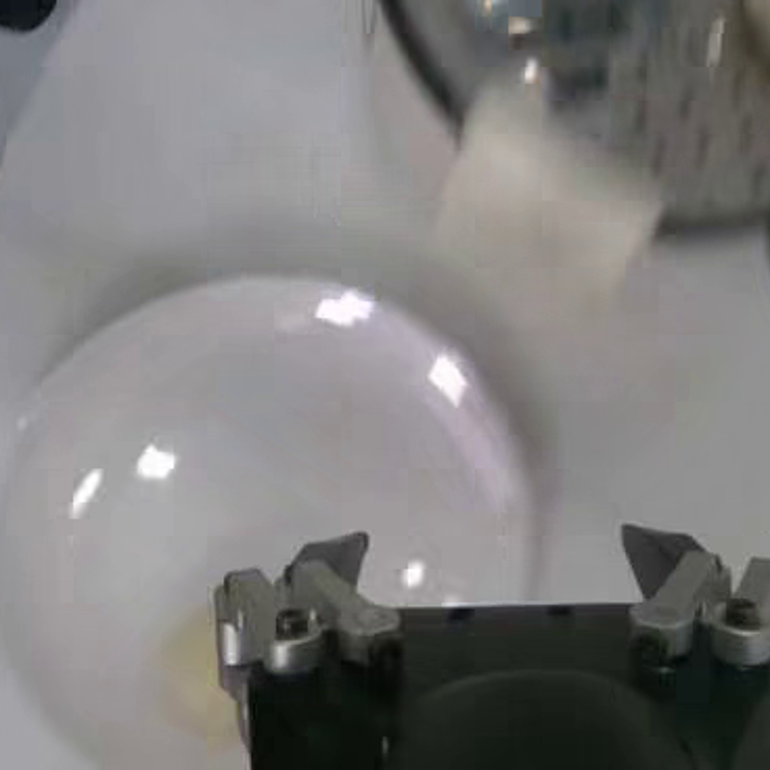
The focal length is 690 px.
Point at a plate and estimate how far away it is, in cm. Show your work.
Location: (262, 421)
Edges: (7, 646), (473, 369)
Size in pixels = sqrt((473 - 7)^2 + (646 - 369)^2) = 542 px
Real size ≈ 31.3 cm
Distance from the camera = focal length * real size / size in pixels = 690 * 31.3 / 542 = 39.8 cm
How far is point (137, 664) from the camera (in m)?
0.408
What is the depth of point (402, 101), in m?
0.449
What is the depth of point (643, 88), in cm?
33.2
